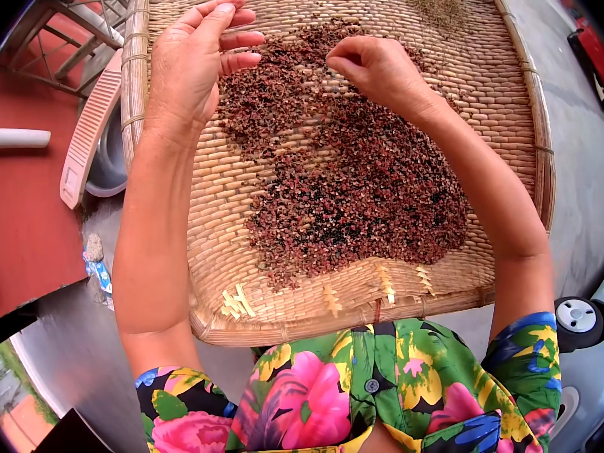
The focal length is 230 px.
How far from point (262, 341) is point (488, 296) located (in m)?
0.310

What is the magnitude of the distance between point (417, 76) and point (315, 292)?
1.018ft

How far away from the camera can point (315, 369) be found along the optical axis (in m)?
0.207

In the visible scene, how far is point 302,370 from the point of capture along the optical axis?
0.673 ft

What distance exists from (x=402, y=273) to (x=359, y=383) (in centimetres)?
17.8

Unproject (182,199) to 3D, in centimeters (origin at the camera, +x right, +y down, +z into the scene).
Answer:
(-9.6, -2.2, 16.9)

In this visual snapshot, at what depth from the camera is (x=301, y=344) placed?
0.242m

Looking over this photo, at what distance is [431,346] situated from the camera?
0.197 m

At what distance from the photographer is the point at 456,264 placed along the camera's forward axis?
32.7cm

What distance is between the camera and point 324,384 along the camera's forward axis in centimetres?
17.7

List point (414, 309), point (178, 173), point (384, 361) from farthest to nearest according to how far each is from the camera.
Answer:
point (414, 309) → point (384, 361) → point (178, 173)

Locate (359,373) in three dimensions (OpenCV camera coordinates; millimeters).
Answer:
(58, 146, 193)

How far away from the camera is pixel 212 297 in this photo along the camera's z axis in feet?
0.946

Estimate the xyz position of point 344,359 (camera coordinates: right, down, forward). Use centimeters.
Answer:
(4.2, 13.0, 19.9)

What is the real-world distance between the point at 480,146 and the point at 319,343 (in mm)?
267

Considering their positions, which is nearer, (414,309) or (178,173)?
(178,173)

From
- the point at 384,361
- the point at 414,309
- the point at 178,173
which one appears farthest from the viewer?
the point at 414,309

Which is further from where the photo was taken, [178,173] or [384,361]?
[384,361]

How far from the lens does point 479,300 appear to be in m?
0.238

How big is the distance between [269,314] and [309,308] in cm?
5.9

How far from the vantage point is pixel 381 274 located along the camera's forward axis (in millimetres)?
311

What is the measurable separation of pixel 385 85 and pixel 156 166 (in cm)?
20.0
